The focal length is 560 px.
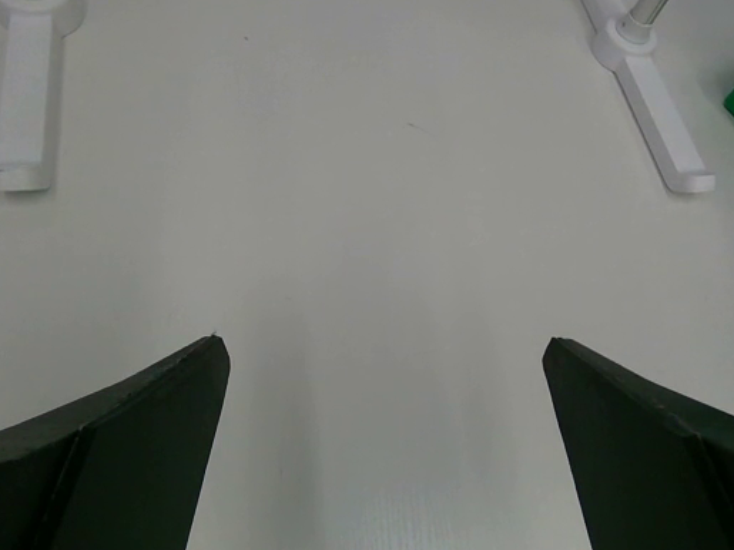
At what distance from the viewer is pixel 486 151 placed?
469 millimetres

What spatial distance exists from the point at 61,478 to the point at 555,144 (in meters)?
0.48

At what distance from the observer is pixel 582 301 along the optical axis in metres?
0.41

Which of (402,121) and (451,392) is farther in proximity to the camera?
(402,121)

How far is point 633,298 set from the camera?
1.390 feet

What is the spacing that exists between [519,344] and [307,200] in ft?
0.62

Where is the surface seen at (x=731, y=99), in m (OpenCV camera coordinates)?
(0.367, -0.178, 0.538)

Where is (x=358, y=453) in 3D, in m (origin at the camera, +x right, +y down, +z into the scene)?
(-0.005, 0.110, 0.340)

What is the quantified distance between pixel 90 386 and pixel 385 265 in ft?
0.67

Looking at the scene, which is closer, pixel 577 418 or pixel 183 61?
pixel 577 418

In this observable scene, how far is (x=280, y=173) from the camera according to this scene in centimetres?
42.6

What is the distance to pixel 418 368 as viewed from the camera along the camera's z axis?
1.216 ft

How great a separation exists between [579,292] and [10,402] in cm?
38.4

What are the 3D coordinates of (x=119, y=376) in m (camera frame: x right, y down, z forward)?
(-0.149, 0.061, 0.340)

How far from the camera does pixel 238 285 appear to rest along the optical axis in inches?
14.91

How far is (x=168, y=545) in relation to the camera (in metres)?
0.11

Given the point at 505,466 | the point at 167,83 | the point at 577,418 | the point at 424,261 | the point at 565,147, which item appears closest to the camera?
the point at 577,418

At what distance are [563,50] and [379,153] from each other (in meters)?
0.25

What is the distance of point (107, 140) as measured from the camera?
1.365 ft

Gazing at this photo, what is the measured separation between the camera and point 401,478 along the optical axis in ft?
1.10

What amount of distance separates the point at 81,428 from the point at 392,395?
0.28 m

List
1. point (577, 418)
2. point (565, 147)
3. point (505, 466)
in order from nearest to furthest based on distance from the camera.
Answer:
point (577, 418) → point (505, 466) → point (565, 147)

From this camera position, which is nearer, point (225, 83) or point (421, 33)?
point (225, 83)
